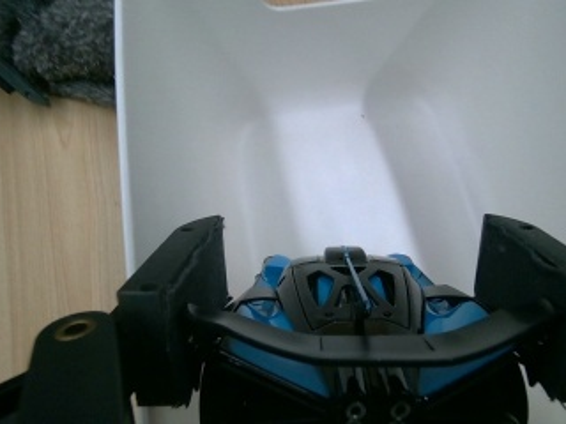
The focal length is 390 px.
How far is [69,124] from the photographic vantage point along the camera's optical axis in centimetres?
28.5

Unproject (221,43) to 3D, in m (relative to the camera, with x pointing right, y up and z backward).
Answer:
(-0.032, 0.091, -0.211)

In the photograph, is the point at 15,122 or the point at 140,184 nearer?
the point at 140,184

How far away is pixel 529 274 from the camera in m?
0.076

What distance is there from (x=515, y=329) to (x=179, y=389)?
0.061 m

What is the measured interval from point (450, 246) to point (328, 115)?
127mm

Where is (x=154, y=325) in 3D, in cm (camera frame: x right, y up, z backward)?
(-2.2, -1.9, -6.8)

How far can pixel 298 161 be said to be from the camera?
10.68 inches

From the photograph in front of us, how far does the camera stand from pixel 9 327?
0.242 m

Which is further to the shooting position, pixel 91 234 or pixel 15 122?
pixel 15 122

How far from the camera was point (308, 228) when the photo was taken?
0.839 ft

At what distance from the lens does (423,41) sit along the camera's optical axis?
22.8 centimetres

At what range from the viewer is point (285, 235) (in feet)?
0.836

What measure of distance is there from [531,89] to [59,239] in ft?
0.966

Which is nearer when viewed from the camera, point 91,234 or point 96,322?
point 96,322

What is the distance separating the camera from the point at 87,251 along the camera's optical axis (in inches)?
10.06

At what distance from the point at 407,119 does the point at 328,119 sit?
58 millimetres

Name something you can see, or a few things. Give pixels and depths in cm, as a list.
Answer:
- grey cloth [59, 41]: 24.5 cm
